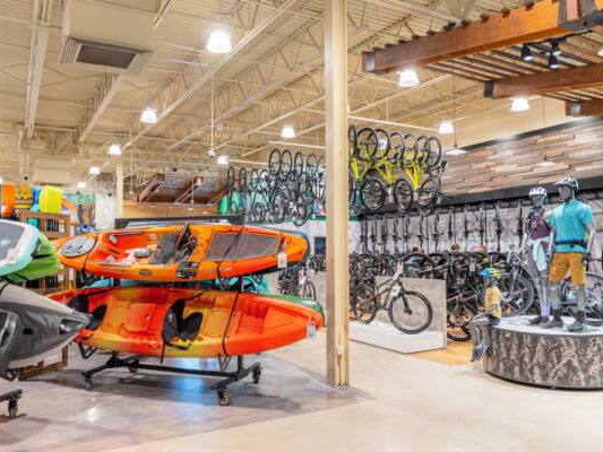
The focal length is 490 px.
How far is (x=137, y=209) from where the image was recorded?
66.0ft

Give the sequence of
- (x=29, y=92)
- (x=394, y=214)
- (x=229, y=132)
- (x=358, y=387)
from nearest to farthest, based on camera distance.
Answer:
(x=358, y=387), (x=29, y=92), (x=394, y=214), (x=229, y=132)

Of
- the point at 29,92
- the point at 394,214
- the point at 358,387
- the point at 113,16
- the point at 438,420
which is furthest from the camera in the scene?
the point at 394,214

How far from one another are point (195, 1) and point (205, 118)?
6987 mm

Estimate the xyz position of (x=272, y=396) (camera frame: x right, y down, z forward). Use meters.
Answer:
(-0.28, 1.63, 4.70)

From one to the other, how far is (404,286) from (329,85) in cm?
366

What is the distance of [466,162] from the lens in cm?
1387

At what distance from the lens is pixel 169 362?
20.1 ft

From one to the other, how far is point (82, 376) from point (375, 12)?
24.9ft

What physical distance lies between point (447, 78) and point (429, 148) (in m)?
4.48

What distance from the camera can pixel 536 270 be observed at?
19.7 feet

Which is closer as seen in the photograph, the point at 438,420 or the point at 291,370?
the point at 438,420

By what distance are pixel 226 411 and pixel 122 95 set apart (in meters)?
11.5

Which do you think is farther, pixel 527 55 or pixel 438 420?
pixel 527 55

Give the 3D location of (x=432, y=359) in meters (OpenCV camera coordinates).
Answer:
(1.68, 1.71, 6.30)

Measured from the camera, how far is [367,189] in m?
8.64

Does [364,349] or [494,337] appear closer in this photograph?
[494,337]

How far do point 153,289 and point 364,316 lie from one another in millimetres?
4060

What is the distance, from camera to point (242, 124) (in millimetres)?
17390

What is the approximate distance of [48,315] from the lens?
3.60m

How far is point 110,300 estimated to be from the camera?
5.56 metres

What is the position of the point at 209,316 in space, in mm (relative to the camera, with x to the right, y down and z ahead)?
(-940, 934, 5035)

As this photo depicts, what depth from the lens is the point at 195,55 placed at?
11.1 meters
